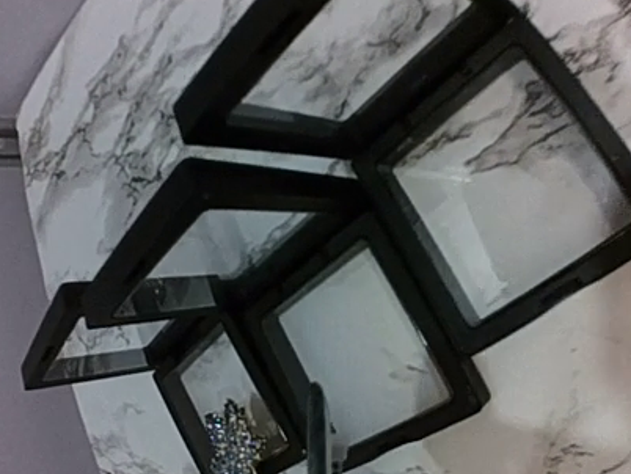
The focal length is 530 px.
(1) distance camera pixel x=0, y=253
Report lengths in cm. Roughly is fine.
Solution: Approx. 37 centimetres
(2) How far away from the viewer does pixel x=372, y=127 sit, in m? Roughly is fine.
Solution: Approx. 0.16 metres
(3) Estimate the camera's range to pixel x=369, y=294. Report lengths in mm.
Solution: Approx. 170 millimetres
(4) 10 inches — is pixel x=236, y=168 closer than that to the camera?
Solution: Yes
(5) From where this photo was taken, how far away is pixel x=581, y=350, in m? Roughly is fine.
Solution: Approx. 0.13 metres
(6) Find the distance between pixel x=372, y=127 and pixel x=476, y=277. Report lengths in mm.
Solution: Approx. 54 millimetres
